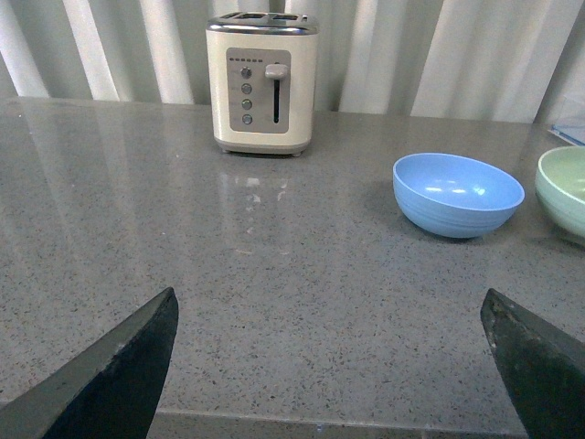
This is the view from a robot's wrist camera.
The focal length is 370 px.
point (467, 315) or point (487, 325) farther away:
point (467, 315)
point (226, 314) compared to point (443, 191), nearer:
point (226, 314)
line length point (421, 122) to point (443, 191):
0.373m
